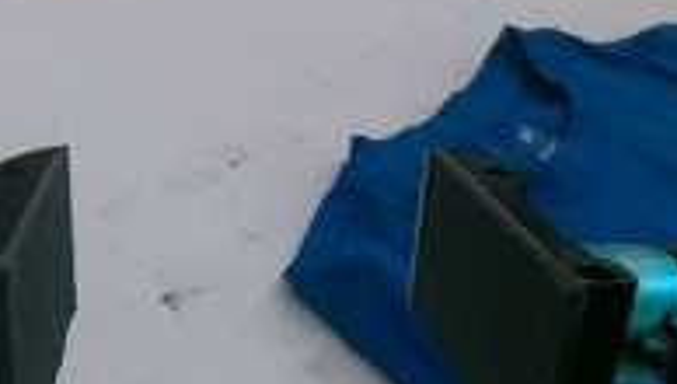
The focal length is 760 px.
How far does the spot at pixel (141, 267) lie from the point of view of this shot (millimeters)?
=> About 243 mm from the camera.
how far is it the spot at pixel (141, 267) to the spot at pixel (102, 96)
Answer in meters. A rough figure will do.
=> ~0.11 m
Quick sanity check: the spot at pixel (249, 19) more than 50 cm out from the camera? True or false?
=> false
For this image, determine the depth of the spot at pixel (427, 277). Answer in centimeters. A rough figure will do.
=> Close to 12 cm.
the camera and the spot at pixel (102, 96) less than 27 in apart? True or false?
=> true
